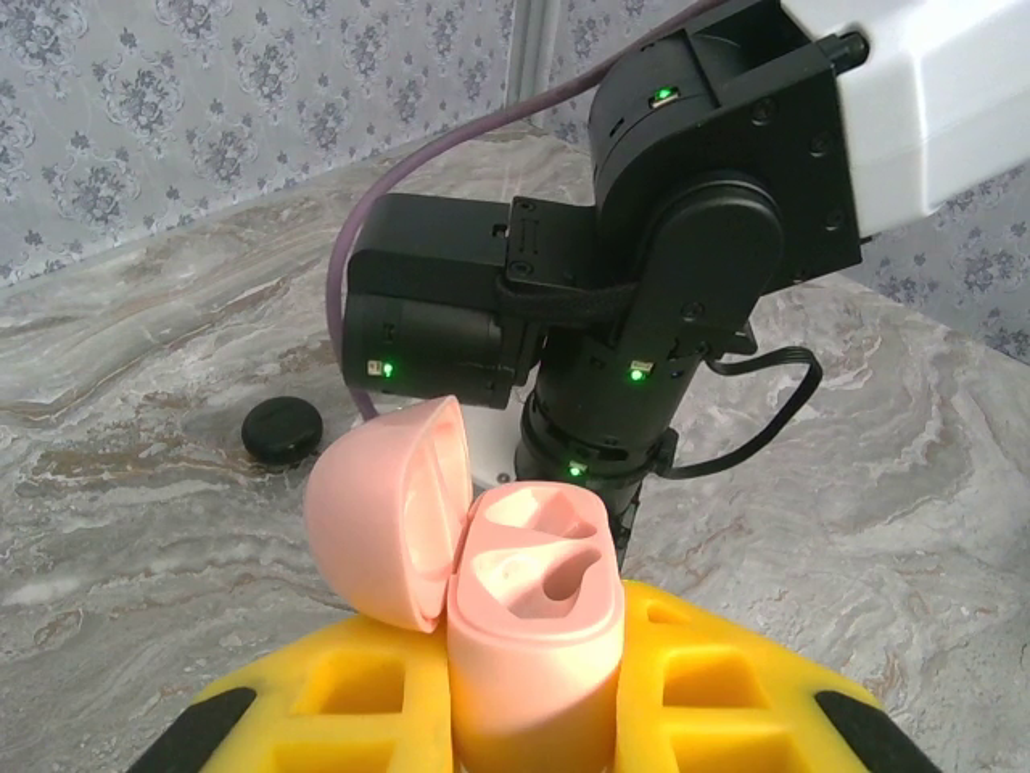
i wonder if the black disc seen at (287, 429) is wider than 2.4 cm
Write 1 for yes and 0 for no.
1
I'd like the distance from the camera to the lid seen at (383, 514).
6.5 cm
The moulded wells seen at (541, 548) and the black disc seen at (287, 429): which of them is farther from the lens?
The black disc
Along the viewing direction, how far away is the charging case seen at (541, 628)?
6.4 cm
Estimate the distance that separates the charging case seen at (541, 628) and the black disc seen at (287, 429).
36.5 cm
